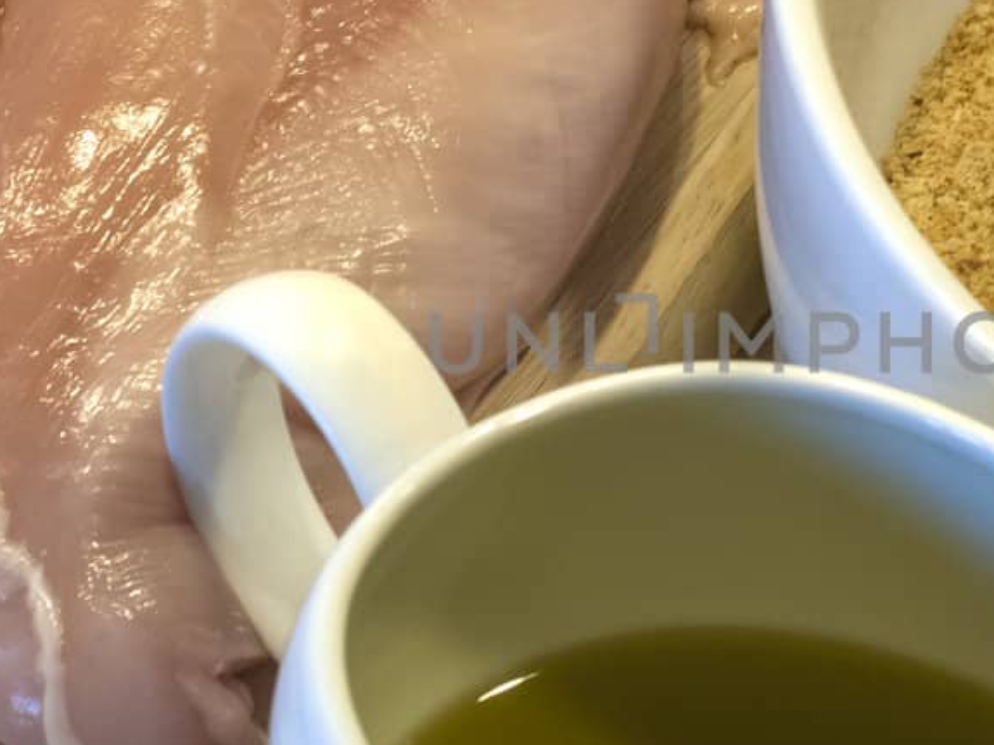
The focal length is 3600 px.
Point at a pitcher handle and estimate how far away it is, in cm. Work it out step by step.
Location: (258, 439)
Opposite edges: (248, 616), (337, 279)
Span in pixels = sqrt((337 - 248)^2 + (616 - 279)^2) = 349 px
Real span: about 3.8 cm
Depth = focal length * real span / span in pixels = 3600 * 3.8 / 349 = 39.2 cm
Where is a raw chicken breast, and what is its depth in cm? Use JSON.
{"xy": [258, 127], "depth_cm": 47.9}
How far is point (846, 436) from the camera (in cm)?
38.3
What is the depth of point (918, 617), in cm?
39.5
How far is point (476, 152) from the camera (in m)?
0.484
